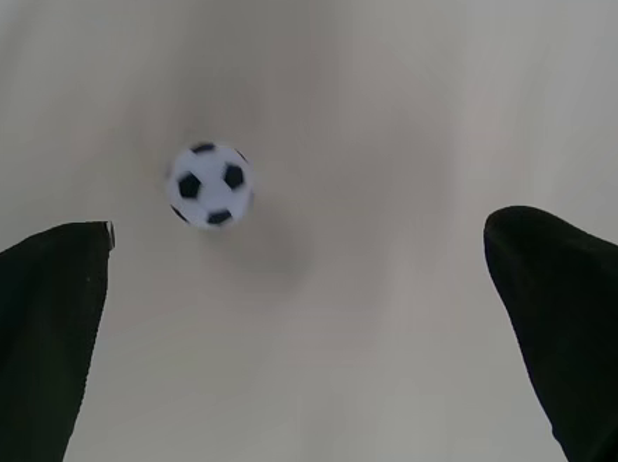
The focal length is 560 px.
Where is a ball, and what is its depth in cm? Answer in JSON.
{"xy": [210, 186], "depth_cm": 13.2}
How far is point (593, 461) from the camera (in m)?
0.07
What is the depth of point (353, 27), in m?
0.17
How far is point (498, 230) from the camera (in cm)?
9.5
